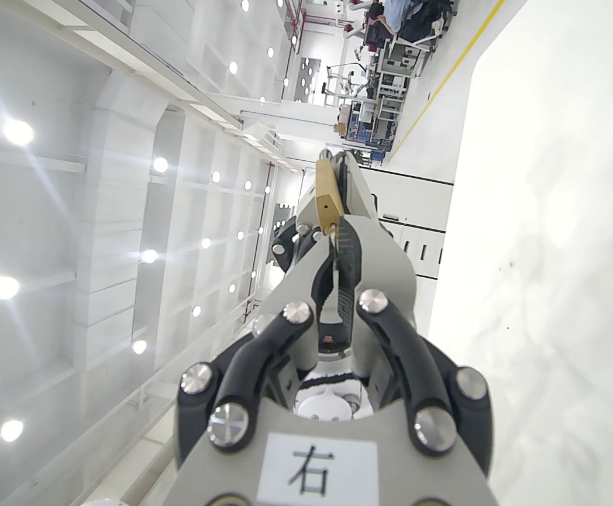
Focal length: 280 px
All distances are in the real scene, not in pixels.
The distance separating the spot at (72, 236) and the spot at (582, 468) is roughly 15 ft.
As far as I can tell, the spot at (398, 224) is 6 ft from the camera.
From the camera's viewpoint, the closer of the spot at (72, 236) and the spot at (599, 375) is the spot at (599, 375).
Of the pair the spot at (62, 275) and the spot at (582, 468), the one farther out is the spot at (62, 275).
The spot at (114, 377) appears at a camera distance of 15 ft.
